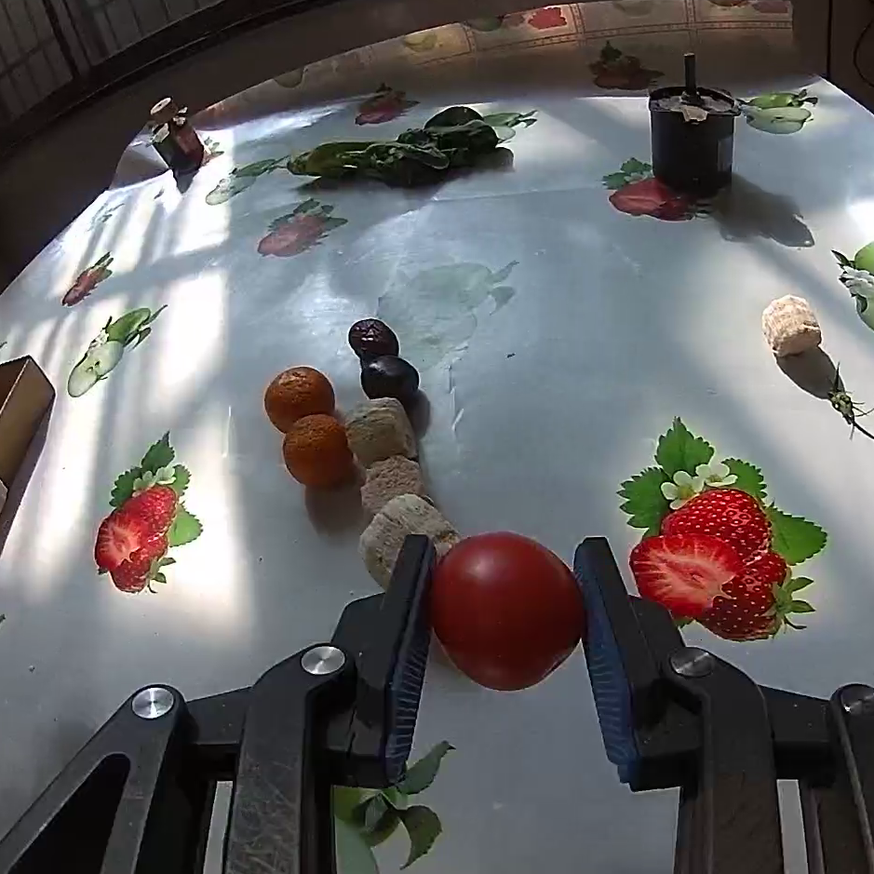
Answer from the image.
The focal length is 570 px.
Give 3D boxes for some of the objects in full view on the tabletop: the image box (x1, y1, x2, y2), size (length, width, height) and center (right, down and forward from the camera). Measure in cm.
orange fruit: [283, 414, 354, 488], [2.8, 2.4, 2.5], [-4.9, 0.9, 24.2] cm

